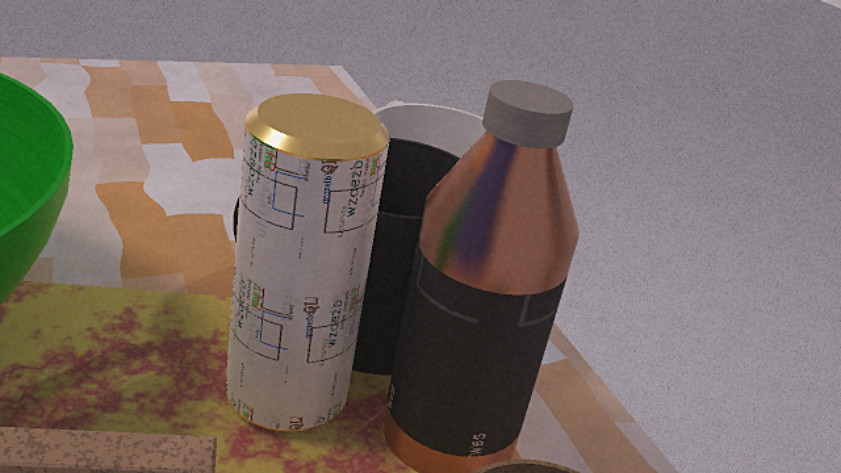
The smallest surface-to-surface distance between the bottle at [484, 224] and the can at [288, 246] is 0.017 metres.
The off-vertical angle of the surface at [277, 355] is 0°.
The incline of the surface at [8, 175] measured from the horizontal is 61°.
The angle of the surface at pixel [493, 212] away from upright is 28°.
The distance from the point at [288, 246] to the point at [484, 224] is 0.072 metres.
